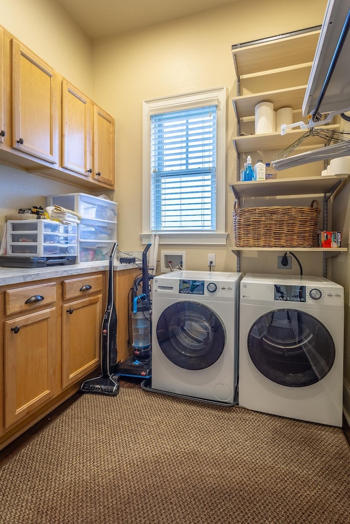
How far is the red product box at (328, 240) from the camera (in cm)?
189.5
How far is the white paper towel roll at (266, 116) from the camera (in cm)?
216.0
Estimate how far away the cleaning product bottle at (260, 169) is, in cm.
207.4
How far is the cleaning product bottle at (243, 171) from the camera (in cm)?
218.8
